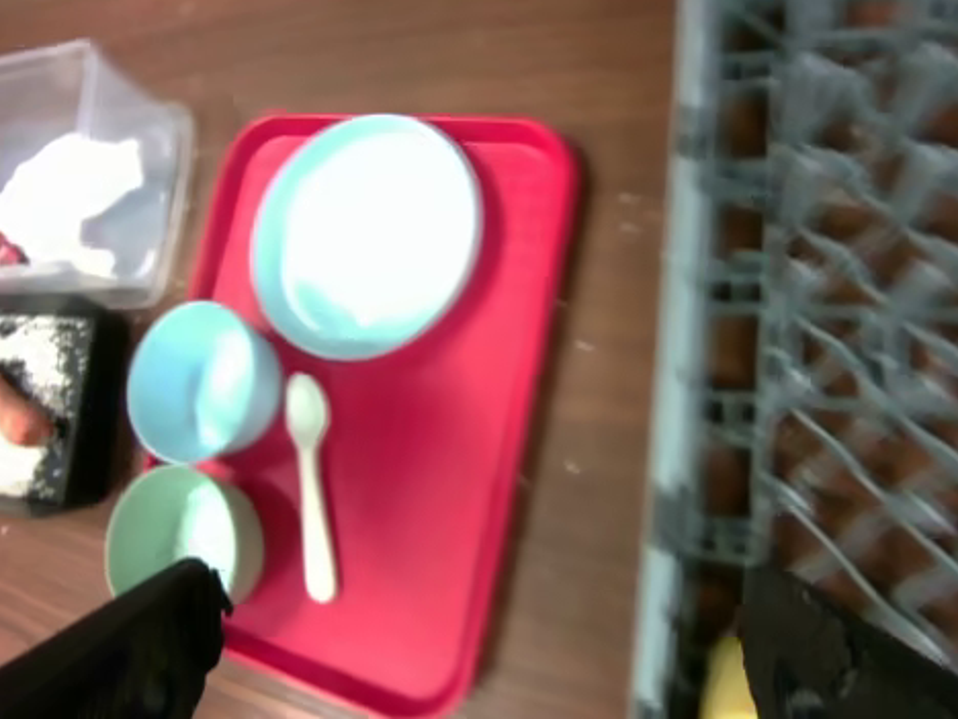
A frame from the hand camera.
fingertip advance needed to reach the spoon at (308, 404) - 13.7 inches
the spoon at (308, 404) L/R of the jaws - left
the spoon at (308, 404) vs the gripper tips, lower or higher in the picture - higher
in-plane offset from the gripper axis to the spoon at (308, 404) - 4.9 inches left; 6.5 inches down
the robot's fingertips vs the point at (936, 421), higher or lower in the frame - lower
